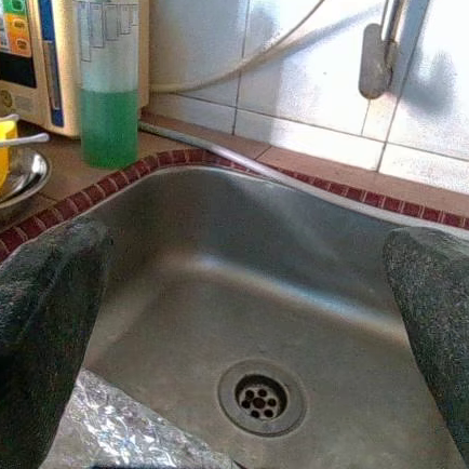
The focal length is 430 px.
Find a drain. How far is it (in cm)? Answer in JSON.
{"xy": [259, 396], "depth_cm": 43.4}
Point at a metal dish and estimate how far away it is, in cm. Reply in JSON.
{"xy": [29, 166], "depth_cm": 38.8}
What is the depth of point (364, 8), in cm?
45.9
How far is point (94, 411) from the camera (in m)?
0.194
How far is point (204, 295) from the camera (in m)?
0.538
